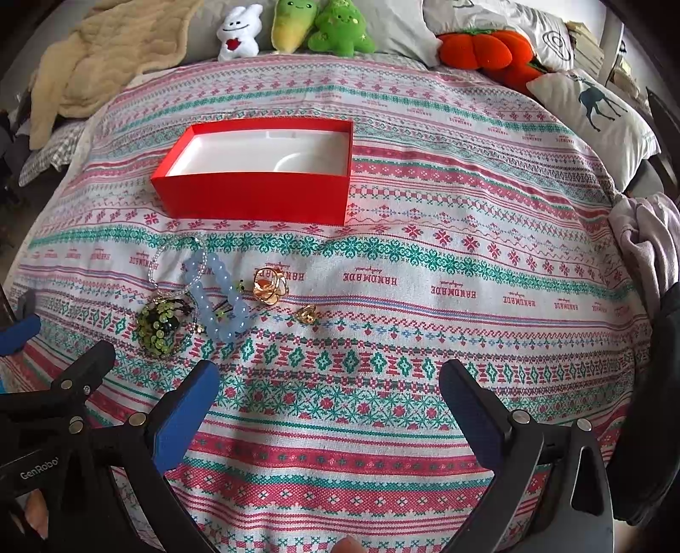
[request] Give me the depth of the surface at 182,139. A rough figure will do.
[reply] Around 8 inches.
[request] If you stretched a string from the surface at 326,311 straight to the surface at 212,251, how long would it be? A rough figure will do.
[reply] Around 5 inches.
[request] Can you see whether the surface at 378,73 or the surface at 196,255 is farther from the camera?
[reply] The surface at 378,73.
[request] Estimate the distance from the camera to the surface at 326,311. A rough figure will do.
[reply] Around 7 inches.
[request] Out of the surface at 435,411 and the surface at 466,351, which one is the farther away?
[reply] The surface at 466,351.
[request] Please determine how far apart the surface at 378,73 and the surface at 182,139 are. A rough figure will do.
[reply] Around 14 inches.
